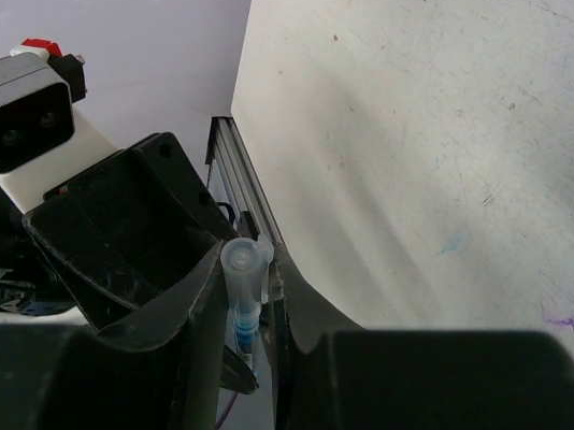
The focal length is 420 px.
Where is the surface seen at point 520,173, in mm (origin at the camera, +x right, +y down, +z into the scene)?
(105, -19, 193)

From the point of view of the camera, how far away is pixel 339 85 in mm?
340

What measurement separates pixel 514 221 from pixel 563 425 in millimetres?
186

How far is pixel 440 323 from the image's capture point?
9.50 inches

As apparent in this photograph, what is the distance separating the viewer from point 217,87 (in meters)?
0.675

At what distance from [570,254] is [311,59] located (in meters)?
0.282

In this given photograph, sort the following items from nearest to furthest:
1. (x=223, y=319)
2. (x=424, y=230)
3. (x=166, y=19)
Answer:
(x=223, y=319) → (x=424, y=230) → (x=166, y=19)

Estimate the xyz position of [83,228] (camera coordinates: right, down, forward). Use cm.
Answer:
(-9.1, 0.6, 18.4)

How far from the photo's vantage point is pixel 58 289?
0.296 m

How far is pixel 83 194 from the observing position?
0.196m

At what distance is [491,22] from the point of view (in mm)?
205

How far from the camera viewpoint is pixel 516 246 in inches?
7.71

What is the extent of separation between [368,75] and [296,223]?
17.0 cm

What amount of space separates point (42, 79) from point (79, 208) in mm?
58

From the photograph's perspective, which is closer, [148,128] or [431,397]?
[431,397]

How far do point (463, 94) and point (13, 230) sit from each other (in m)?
0.263

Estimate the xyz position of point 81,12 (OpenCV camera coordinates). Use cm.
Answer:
(-27.3, -26.9, 53.6)

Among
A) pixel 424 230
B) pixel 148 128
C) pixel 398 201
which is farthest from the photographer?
pixel 148 128

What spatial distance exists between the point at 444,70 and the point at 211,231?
0.155 meters

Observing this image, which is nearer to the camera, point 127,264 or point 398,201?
point 127,264

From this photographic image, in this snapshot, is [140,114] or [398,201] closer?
[398,201]

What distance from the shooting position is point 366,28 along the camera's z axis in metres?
0.303

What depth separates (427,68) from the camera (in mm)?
247
